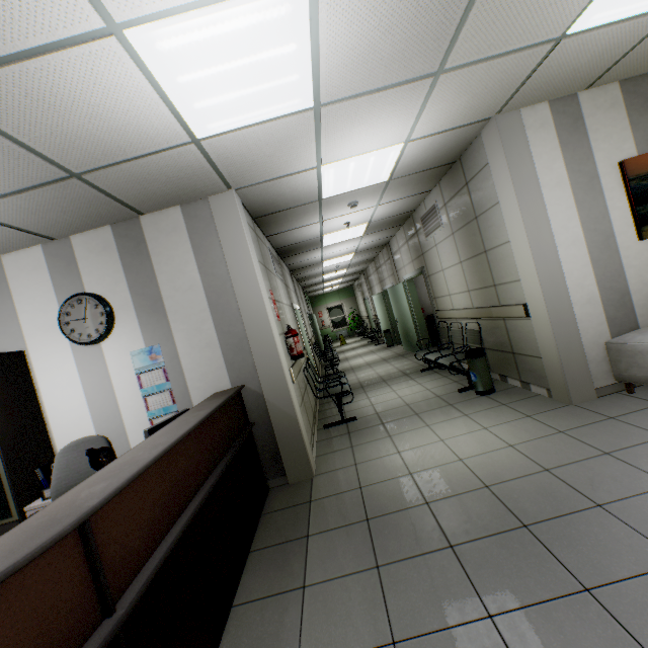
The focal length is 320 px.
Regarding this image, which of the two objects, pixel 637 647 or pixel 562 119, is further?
pixel 562 119

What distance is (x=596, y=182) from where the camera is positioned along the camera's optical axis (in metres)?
3.58

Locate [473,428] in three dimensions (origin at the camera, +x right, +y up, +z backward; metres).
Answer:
(1.70, -1.19, -3.68)

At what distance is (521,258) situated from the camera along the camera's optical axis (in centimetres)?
372

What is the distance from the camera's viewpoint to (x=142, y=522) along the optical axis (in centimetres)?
157

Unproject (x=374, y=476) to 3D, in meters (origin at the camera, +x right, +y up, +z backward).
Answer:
(0.50, -1.53, -3.26)

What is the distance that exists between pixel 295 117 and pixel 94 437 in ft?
10.9

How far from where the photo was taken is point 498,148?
11.8ft

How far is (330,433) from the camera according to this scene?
4789 mm

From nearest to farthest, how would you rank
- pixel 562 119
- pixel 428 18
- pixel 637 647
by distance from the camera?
pixel 637 647 → pixel 428 18 → pixel 562 119

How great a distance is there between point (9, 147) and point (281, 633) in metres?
3.44

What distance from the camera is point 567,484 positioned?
2389mm

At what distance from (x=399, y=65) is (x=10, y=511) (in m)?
5.14

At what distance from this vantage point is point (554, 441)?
9.77 feet

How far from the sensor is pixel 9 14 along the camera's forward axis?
1400 millimetres

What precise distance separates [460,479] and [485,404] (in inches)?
69.5

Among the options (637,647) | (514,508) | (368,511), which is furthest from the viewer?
(368,511)

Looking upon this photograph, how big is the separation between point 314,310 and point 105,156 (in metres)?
19.2

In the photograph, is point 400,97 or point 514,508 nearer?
point 514,508

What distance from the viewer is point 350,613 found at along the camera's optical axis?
1851 mm

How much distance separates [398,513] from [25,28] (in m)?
3.63

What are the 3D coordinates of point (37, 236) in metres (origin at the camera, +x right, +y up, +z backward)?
(-2.98, 0.91, -3.38)
